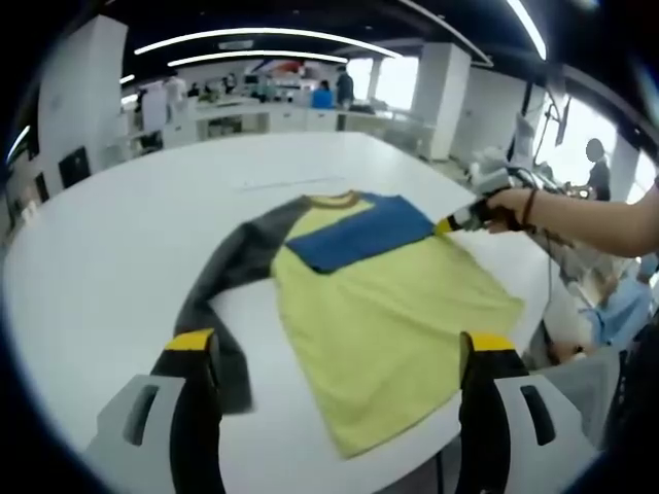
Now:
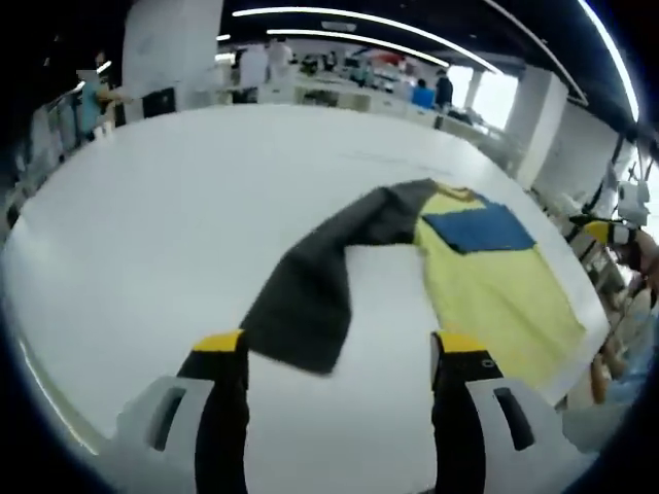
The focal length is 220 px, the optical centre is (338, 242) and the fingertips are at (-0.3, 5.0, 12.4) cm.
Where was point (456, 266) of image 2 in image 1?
[321, 288]
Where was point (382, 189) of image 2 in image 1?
[243, 227]
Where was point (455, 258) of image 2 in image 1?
[319, 281]
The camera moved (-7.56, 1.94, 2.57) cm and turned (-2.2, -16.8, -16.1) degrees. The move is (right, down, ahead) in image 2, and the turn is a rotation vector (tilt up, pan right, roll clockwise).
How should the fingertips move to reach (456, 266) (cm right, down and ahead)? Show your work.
Same point in image 1: (321, 288)
Lens distortion: too large to triangulate
Estimated depth ≈ 25.9 cm
Right of the camera ≈ 15.7 cm
Down from the camera ≈ 3.1 cm
From the fingertips = (right, down, depth) − fingertips = (15.7, 3.1, 25.9) − (-0.3, 5.0, 12.4) = (16.0, -1.9, 13.5) cm
Between the fingers? no
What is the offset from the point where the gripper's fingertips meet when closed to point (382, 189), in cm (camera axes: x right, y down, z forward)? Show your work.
Same point in image 1: (243, 227)
Lens distortion: too large to triangulate
Estimated depth ≈ 33.8 cm
Right of the camera ≈ 7.1 cm
Down from the camera ≈ -8.4 cm
From the fingertips = (right, down, depth) − fingertips = (7.1, -8.4, 33.8) − (-0.3, 5.0, 12.4) = (7.4, -13.4, 21.4) cm
Between the fingers? no
